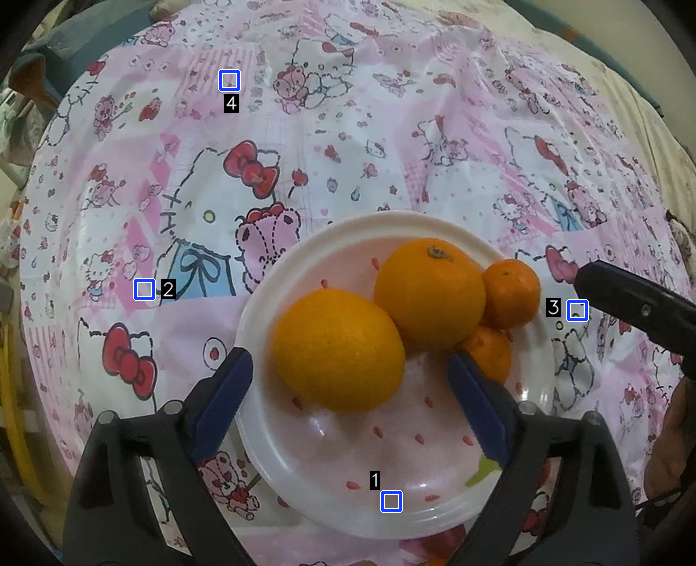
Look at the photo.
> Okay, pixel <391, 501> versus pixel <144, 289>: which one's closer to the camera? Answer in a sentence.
I'd say pixel <391, 501>.
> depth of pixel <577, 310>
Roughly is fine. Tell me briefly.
Maybe 16 cm.
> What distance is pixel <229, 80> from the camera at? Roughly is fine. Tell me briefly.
Close to 21 cm.
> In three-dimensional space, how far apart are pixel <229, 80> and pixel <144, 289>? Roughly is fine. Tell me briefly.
Just about 24 cm.
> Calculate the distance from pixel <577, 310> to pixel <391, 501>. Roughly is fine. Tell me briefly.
About 20 cm apart.
